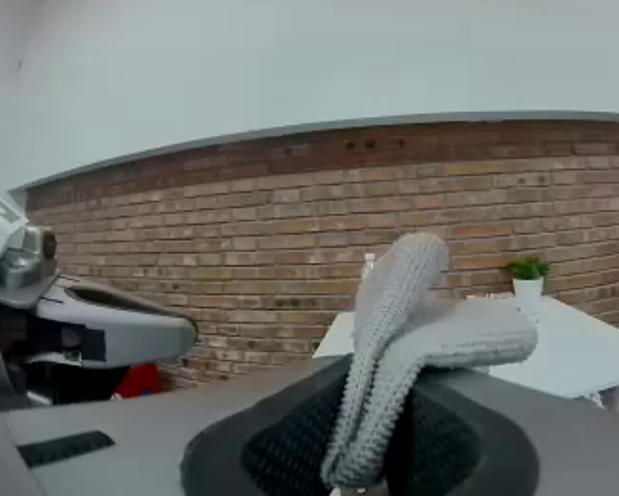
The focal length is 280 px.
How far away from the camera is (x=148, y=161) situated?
1.330 meters

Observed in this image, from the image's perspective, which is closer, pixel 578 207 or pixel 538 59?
pixel 538 59

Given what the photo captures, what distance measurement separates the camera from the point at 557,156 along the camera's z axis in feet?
2.631

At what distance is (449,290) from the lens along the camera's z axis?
96.7 cm

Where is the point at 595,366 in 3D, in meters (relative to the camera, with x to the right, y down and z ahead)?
(0.554, 0.264, 0.385)

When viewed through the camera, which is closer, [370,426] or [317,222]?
[370,426]

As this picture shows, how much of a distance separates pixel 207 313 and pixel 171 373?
428 millimetres

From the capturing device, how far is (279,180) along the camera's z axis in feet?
3.716

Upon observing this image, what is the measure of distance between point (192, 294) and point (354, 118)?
1017 mm

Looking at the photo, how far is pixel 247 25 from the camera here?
0.944 m

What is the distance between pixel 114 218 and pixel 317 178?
1124mm

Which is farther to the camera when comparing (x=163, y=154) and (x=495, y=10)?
(x=163, y=154)

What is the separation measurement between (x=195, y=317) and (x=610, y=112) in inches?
74.96

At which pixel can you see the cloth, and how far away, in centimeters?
(413, 349), 8.3 centimeters

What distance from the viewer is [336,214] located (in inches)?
42.27

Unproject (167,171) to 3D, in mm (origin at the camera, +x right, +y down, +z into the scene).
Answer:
(-681, -346, 1296)

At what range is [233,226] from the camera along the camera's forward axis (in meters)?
1.204

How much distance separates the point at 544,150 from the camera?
81.7 centimetres
